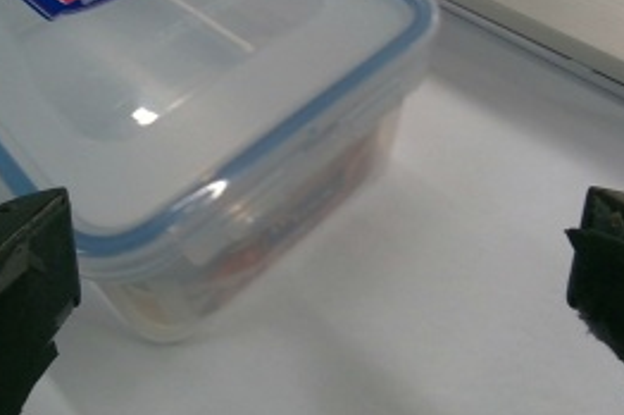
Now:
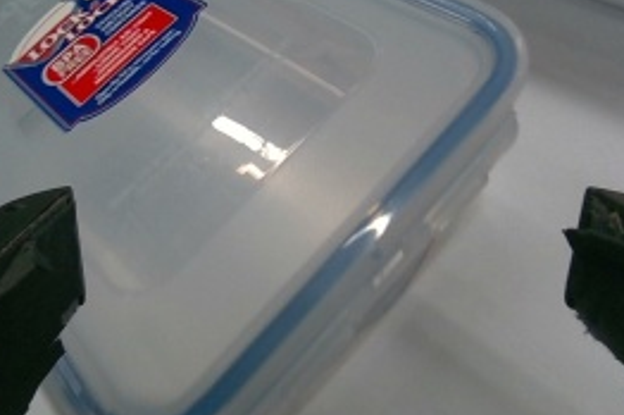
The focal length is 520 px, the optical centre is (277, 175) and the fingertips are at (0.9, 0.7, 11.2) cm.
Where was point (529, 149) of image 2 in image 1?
[429, 128]
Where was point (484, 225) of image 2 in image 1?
[392, 184]
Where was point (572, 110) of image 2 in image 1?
[465, 105]
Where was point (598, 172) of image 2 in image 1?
[485, 153]
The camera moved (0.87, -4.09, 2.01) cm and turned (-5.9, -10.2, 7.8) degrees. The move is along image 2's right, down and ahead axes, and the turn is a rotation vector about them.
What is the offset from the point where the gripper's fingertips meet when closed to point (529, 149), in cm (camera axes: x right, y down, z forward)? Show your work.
In image 1: (429, 128)
Lens distortion: small
Without the rotation = (429, 128) rotated by (5.9, 10.2, -7.8) degrees = (527, 39)
Shift in y = 39 − 149 = -110 px
Pixels from centre = 39 − 175 = -136 px
Depth = (focal length × move down − pixels from centre × move ahead) / shift = (520 × (-4.09) − (-136) × 2.01) / (-110) = (-2126.8 − (-273.36)) / (-110) = -1853.44 / (-110) = 16.8 cm
Right of the camera = (x − centre x) × depth / focal length = (529 − 277) × 16.8 / 520 = 8.1 cm
Down from the camera = (y − centre y) × depth / focal length = (149 − 175) × 16.8 / 520 = -0.8 cm
Offset = (right, down, depth) − fingertips = (8.1, -0.8, 16.8) − (0.9, 0.7, 11.2) = (7.2, -1.5, 5.6) cm
If I closed now, would that point be between the fingertips? no
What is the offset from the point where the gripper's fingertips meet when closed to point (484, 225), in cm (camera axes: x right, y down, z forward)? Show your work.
In image 1: (392, 184)
Lens distortion: small
Without the rotation = (392, 184) rotated by (5.9, 10.2, -7.8) degrees = (491, 106)
Shift in y = 106 − 225 = -119 px
Pixels from centre = 106 − 175 = -69 px
Depth = (focal length × move down − pixels from centre × move ahead) / shift = (520 × (-4.09) − (-69) × 2.01) / (-119) = (-2126.8 − (-138.69)) / (-119) = -1988.11 / (-119) = 16.7 cm
Right of the camera = (x − centre x) × depth / focal length = (484 − 277) × 16.7 / 520 = 6.6 cm
Down from the camera = (y − centre y) × depth / focal length = (225 − 175) × 16.7 / 520 = 1.6 cm
Offset = (right, down, depth) − fingertips = (6.6, 1.6, 16.7) − (0.9, 0.7, 11.2) = (5.7, 0.9, 5.5) cm
If I closed now, would that point be between the fingertips? no
